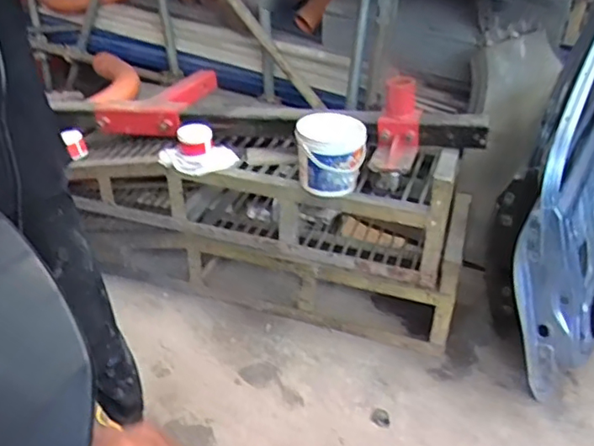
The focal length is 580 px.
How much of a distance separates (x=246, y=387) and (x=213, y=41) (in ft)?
5.35

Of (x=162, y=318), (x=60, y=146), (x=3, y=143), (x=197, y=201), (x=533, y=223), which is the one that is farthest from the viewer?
(x=197, y=201)

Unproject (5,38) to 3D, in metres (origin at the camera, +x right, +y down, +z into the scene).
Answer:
(-0.485, -0.307, 0.966)

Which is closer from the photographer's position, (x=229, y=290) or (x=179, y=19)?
(x=229, y=290)

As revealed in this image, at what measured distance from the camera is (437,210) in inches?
62.67

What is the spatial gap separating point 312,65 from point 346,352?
127.0 centimetres

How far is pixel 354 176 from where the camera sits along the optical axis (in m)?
1.65

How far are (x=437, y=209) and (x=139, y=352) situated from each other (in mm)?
1020

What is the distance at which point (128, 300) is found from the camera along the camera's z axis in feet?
6.65

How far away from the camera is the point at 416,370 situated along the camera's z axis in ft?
5.90

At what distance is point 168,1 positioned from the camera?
99.55 inches

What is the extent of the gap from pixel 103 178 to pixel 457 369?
131.8cm

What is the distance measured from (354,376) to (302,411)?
0.20 m

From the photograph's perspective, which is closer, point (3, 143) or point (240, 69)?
point (3, 143)

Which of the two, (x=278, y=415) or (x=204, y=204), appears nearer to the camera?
(x=278, y=415)

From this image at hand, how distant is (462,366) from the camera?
1.87 m

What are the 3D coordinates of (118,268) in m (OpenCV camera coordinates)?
(-0.673, 0.169, 2.186)

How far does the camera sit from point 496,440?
5.259ft

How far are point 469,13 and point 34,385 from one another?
199.3 centimetres

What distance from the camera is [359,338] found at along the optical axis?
1.90 meters

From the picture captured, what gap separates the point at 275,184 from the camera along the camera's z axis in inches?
66.51

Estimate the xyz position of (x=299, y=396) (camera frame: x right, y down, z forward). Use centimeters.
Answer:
(0.6, 51.7, 172.7)

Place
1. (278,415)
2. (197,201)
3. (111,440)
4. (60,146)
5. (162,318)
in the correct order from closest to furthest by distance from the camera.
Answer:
(111,440) < (60,146) < (278,415) < (162,318) < (197,201)
